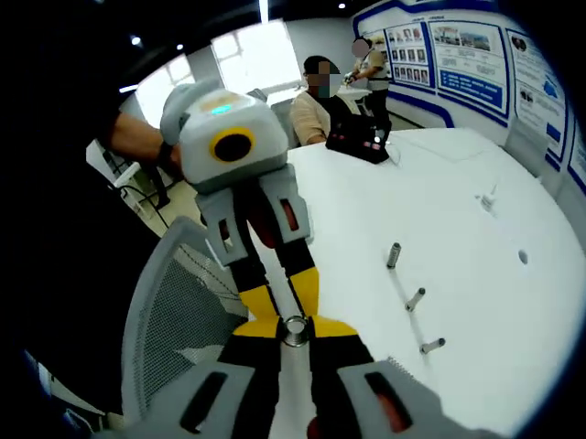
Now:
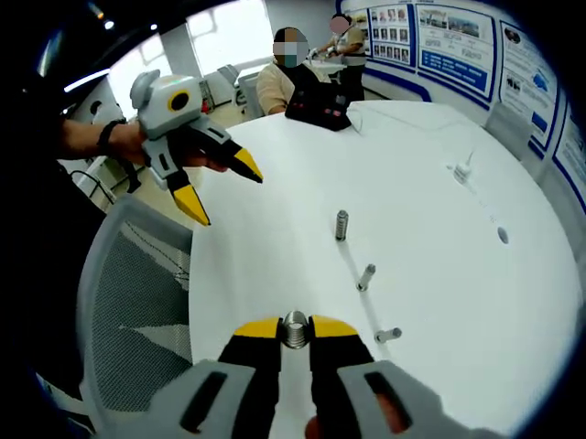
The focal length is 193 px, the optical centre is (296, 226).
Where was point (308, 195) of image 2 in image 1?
[358, 227]
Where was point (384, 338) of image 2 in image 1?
[427, 350]
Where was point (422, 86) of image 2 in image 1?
[443, 107]
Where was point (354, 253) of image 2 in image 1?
[402, 279]
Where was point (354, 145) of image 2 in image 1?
[394, 178]
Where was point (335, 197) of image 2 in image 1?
[382, 229]
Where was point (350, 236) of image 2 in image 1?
[397, 264]
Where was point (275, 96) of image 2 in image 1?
[312, 125]
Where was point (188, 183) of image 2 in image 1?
moved
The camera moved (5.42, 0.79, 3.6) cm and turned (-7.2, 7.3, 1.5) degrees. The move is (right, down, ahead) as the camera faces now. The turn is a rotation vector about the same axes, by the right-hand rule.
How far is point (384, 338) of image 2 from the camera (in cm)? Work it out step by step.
Same point in image 1: (427, 350)
Lens distortion: too large to triangulate
Depth by eye ≈ 16.9 cm
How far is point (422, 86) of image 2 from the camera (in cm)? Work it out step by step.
Same point in image 1: (443, 107)
Lens distortion: too large to triangulate
Depth by eye ≈ 160.6 cm
